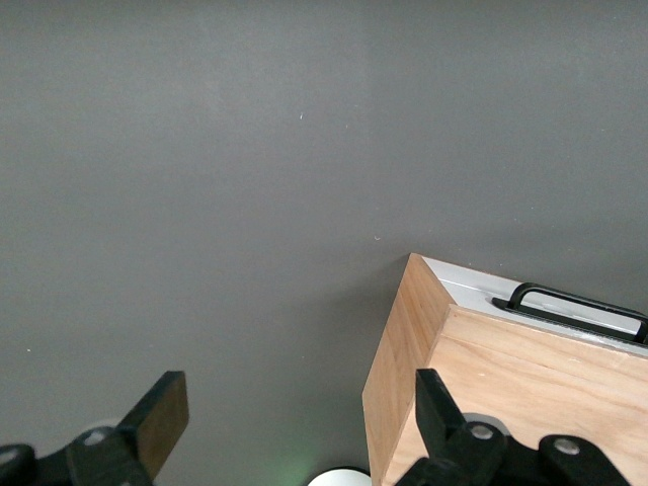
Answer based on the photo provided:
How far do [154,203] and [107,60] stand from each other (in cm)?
20.0

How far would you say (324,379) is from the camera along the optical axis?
0.655 metres

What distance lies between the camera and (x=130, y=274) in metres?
0.612

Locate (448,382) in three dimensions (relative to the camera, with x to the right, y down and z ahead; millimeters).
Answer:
(126, 140, 407)

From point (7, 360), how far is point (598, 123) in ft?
3.261

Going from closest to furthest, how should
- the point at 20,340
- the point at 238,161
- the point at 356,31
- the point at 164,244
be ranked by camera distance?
the point at 356,31, the point at 238,161, the point at 164,244, the point at 20,340

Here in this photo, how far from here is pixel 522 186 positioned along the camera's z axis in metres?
0.563

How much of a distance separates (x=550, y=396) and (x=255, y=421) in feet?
1.556

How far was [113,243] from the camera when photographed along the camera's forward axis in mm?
599

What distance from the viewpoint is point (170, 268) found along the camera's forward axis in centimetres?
60.8

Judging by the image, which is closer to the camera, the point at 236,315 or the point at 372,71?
the point at 372,71

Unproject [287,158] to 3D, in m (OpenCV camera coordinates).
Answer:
(-0.057, -0.127, 0.559)

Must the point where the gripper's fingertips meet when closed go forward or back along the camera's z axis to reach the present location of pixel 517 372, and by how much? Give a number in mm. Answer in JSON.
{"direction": "forward", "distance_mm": 237}

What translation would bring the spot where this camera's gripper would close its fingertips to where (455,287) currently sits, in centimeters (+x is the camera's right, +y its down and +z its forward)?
(16.1, -1.5, 29.8)

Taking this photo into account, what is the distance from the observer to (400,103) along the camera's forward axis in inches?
21.10

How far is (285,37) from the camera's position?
0.517m

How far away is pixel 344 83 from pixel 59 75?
1.290 feet

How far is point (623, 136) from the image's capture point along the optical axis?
54.0 cm

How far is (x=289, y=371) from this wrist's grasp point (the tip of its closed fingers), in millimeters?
512

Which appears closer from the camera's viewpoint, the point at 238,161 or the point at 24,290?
the point at 238,161

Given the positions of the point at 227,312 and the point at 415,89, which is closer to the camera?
the point at 415,89

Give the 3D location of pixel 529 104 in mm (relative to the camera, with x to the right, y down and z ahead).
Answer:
(276, -195, 532)

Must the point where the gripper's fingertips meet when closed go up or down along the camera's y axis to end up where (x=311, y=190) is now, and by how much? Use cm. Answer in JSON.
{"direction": "up", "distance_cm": 14.4}

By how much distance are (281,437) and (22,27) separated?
0.728 metres

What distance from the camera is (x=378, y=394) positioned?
21.96 inches

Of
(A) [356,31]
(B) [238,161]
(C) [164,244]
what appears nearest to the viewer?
(A) [356,31]

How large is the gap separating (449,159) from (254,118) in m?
0.279
